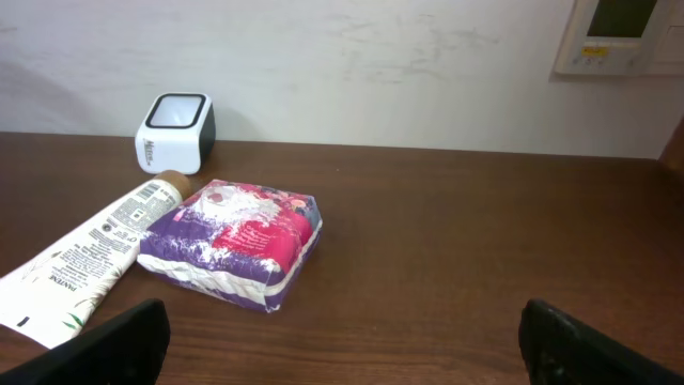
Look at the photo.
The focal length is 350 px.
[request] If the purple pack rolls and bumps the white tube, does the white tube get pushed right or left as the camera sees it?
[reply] left
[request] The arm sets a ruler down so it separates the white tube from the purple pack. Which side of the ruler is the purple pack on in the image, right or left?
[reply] right
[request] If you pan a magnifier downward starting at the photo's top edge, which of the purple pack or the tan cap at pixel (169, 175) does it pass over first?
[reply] the tan cap
